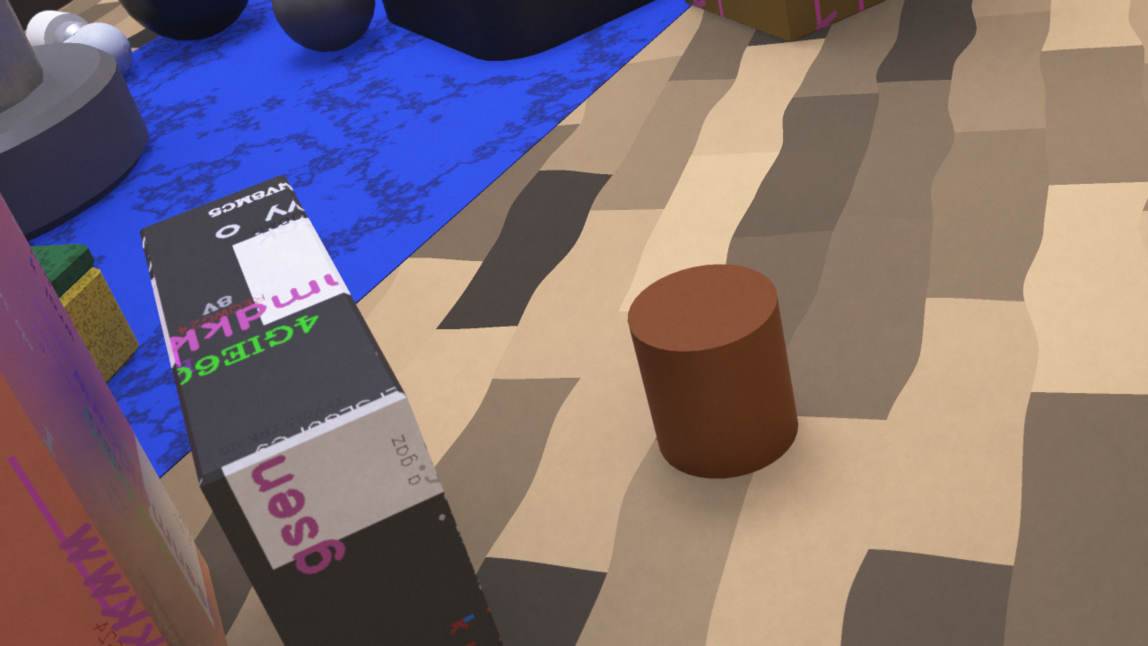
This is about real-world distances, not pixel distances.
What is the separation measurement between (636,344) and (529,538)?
0.042 metres

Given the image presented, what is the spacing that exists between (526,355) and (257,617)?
0.084 metres

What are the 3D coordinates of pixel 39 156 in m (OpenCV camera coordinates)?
(-0.170, -0.053, 0.385)

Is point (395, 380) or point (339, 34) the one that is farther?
point (339, 34)

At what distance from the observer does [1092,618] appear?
18.2 cm

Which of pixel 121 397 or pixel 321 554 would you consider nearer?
pixel 321 554

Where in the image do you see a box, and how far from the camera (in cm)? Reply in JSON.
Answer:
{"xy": [307, 432], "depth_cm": 14.0}

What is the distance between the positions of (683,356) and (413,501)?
0.075 metres

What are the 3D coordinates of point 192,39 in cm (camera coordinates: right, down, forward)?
(-16.7, -12.4, 52.9)

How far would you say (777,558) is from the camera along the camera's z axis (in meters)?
0.207

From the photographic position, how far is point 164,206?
1.286ft

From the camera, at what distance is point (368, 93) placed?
1.424 ft

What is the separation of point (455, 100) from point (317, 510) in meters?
0.283

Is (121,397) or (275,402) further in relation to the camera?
(121,397)

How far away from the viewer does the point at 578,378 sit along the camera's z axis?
0.862 feet

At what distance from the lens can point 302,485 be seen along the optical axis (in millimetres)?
142

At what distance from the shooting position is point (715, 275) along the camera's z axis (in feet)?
0.748

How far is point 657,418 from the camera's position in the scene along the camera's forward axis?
227 mm
